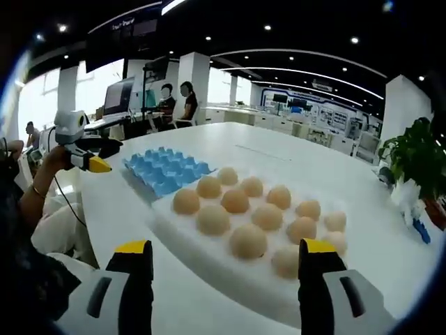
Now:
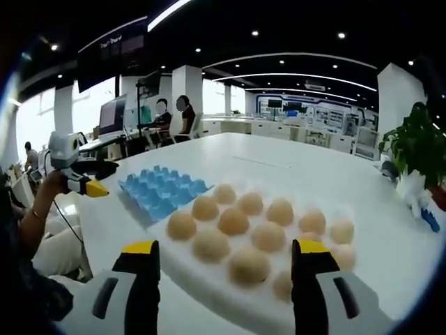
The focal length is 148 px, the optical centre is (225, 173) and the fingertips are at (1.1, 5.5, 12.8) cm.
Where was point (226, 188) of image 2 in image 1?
[229, 171]
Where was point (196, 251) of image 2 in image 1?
[199, 225]
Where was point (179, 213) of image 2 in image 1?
[184, 190]
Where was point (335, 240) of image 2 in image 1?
[329, 228]
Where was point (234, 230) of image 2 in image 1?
[235, 209]
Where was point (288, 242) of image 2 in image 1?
[286, 224]
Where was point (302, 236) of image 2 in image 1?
[298, 220]
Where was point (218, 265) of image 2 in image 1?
[219, 239]
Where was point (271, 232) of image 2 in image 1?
[270, 214]
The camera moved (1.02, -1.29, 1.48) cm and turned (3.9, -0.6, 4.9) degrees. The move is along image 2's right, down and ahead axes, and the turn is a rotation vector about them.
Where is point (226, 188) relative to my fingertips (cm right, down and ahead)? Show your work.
In image 1: (229, 171)
Lens distortion: small
Corrected for the turn = (229, 171) rotated by (-3.9, 0.6, -4.9) degrees = (231, 181)
Shift in y = 181 - 188 = -7 px, too small to triangulate
Depth ~ 26.6 cm
Right of the camera = (x - centre x) * depth / focal length = (226 - 225) * 26.6 / 148 = 0.2 cm
Down from the camera = (y - centre y) * depth / focal length = (188 - 173) * 26.6 / 148 = 2.7 cm
Offset = (right, down, depth) - fingertips = (0.2, 2.7, 26.6) - (1.1, 5.5, 12.8) = (-0.9, -2.8, 13.8) cm
Is that point where the fingertips would close? no
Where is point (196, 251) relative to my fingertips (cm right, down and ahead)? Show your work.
In image 1: (199, 225)
Lens distortion: too large to triangulate
Depth ~ 15.3 cm
Right of the camera ~ -3.4 cm
Down from the camera ~ 9.1 cm
Offset = (right, down, depth) - fingertips = (-3.4, 9.1, 15.3) - (1.1, 5.5, 12.8) = (-4.5, 3.6, 2.5) cm
Is that point where the fingertips would close? no
